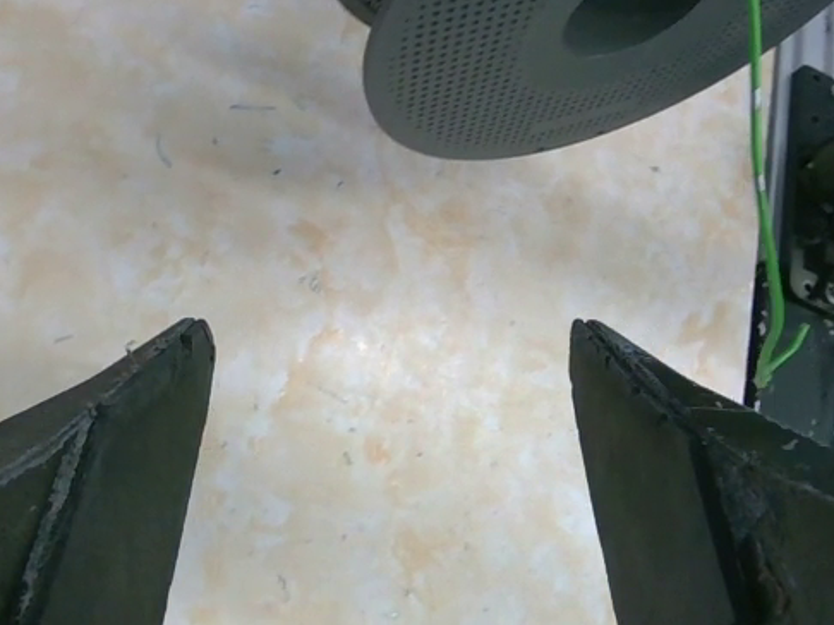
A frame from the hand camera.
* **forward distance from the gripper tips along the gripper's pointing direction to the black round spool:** 0.121 m
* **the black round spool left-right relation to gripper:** Right
